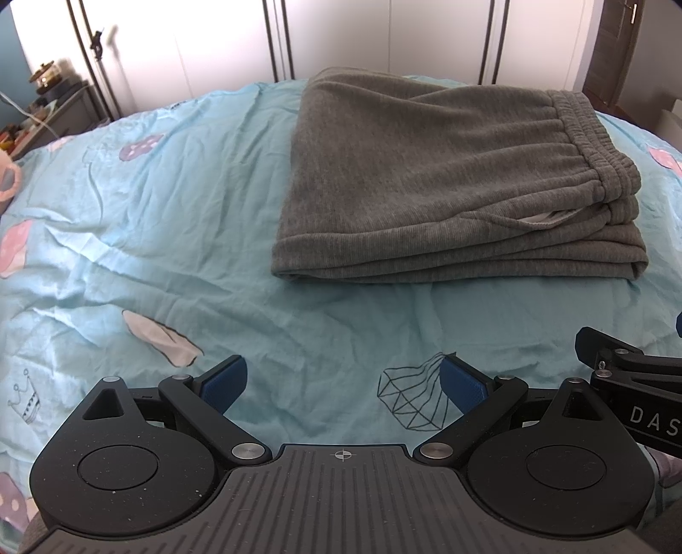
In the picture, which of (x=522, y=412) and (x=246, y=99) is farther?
(x=246, y=99)

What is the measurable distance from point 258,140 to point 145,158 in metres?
0.174

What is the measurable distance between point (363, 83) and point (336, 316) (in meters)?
0.230

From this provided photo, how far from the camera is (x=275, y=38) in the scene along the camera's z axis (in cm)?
88.9

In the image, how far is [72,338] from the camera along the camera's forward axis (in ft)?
0.706

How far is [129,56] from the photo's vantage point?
2.666ft

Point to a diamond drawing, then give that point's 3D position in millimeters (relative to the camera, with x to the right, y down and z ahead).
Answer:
[409,396], at (40, 69, 182)

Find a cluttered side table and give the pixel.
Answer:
[47,107]

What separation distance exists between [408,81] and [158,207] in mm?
291

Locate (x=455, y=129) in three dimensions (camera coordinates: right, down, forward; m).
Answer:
(0.103, -0.141, 0.259)

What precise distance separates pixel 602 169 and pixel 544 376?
174 millimetres

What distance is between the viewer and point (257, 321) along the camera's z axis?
0.212 m

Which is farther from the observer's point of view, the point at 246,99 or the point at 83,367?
the point at 246,99

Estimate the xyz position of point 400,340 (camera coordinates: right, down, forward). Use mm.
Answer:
(38, 38, 207)

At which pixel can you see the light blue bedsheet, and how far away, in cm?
[149,222], 28.0 cm

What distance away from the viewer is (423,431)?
0.166 m

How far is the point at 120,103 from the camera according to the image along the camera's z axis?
0.981 meters

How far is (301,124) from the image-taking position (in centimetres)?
24.4

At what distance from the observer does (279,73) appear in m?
1.017

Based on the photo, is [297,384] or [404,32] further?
[404,32]
